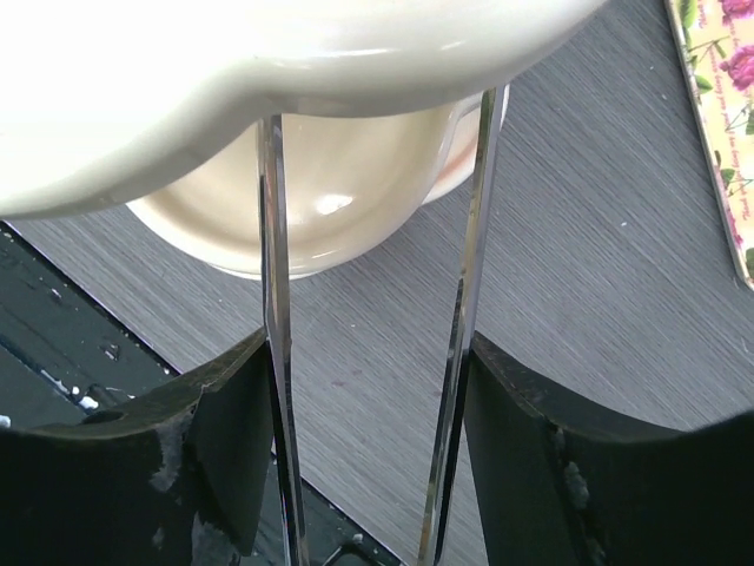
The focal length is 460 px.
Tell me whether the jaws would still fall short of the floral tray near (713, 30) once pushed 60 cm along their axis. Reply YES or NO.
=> NO
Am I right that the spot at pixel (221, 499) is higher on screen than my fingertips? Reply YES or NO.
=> NO.
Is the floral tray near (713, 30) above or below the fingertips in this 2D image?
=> The floral tray near (713, 30) appears above the fingertips in the 2D image.
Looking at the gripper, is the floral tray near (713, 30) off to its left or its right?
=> To line up with the floral tray near (713, 30), the gripper must shift right.
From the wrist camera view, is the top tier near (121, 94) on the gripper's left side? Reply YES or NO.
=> YES
